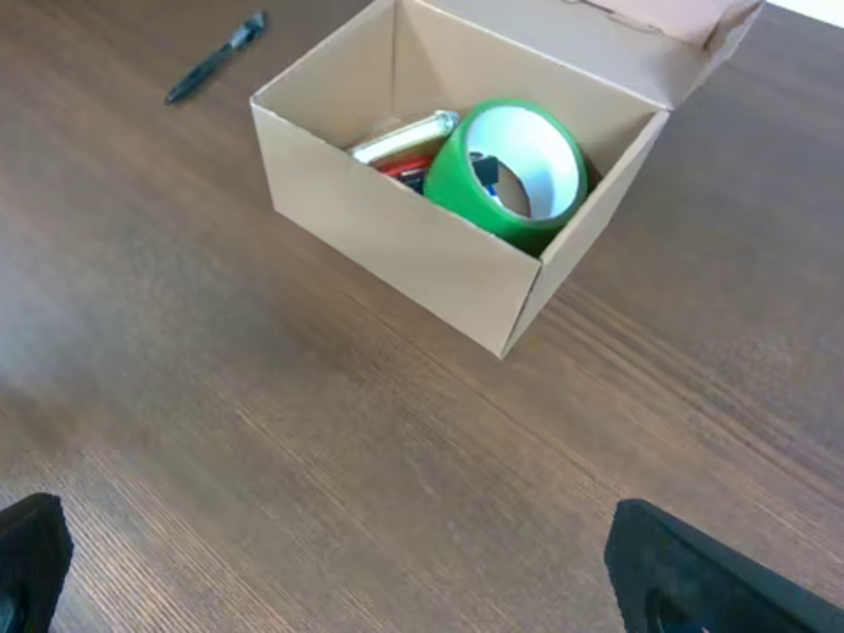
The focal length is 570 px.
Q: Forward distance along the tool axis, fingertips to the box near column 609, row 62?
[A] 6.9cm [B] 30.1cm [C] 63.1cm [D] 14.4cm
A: [B] 30.1cm
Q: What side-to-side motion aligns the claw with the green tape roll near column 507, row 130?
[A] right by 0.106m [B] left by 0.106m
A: [A] right by 0.106m
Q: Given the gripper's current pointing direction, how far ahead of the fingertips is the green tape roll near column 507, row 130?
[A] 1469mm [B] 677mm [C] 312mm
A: [C] 312mm
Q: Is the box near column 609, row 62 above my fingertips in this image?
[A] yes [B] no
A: [A] yes
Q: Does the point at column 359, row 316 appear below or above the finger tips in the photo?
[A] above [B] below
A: [A] above
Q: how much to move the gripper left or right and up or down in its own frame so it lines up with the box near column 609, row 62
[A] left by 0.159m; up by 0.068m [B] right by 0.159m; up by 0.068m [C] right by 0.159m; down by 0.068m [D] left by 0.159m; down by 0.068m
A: [B] right by 0.159m; up by 0.068m
